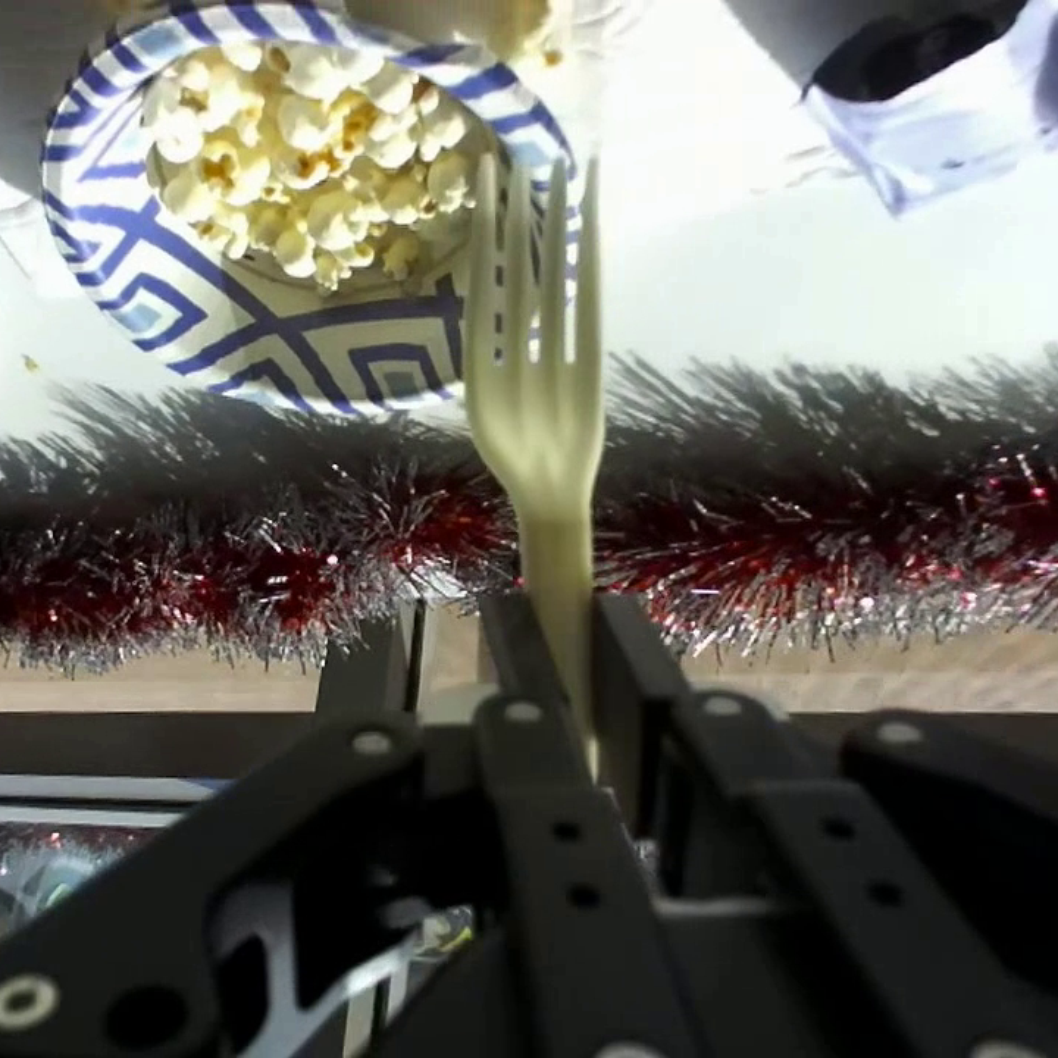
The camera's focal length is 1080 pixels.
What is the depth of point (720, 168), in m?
0.310
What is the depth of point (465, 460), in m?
0.456
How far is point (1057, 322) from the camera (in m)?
0.352
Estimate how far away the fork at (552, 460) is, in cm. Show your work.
Physical size ≈ 1.9 cm
Edges: (484, 462), (600, 460)
Size in the image = √((600 − 484)² + (462 − 460)²) = 116 px
Depth = focal length × physical size ÷ size in the image = 1080 × 1.9 ÷ 116 = 17.7 cm
